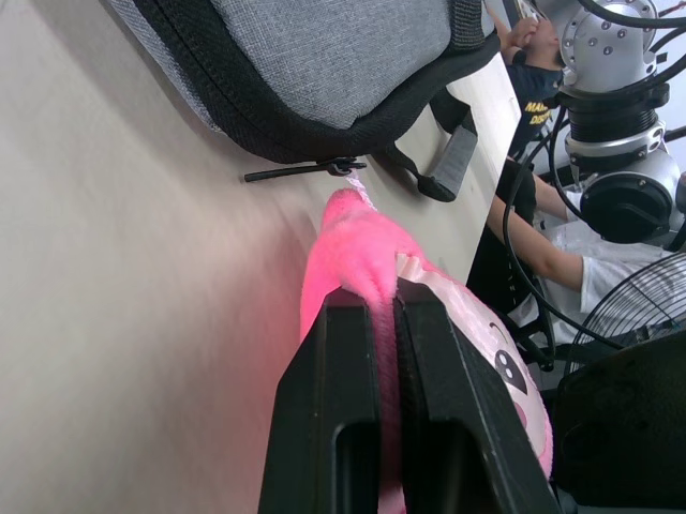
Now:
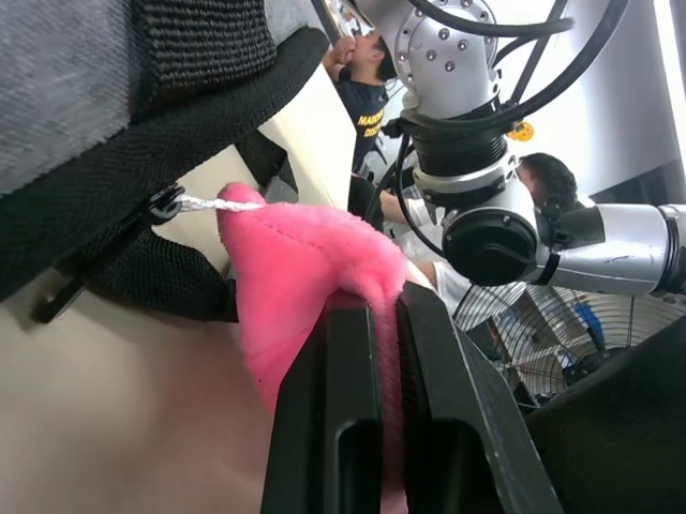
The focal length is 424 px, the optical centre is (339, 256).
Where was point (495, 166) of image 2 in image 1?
[640, 136]
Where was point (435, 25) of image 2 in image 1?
[598, 19]
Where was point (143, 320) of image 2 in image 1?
[386, 182]
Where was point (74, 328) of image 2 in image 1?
[363, 172]
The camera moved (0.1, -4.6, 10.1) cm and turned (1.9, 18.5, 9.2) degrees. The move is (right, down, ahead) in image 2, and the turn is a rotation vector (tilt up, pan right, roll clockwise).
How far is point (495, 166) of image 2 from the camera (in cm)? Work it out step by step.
Match in image 1: (640, 136)
Lens distortion: too large to triangulate
Depth ≈ 26.2 cm
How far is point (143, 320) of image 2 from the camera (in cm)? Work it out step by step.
Match in image 1: (386, 182)
Lens distortion: small
With the camera's turn undone = (386, 182) rotated by (-1.9, -18.5, -9.2) degrees = (237, 200)
Parallax in y = 200 - 320 = -120 px
Pixels from centre = 200 - 256 = -56 px
Depth = (focal length · move down - pixels from centre · move ahead) / parallax = (424 · (-4.6) - (-56) · 10.1) / (-120) = (-1950.4 - (-565.6)) / (-120) = -1384.8 / (-120) = 11.5 cm
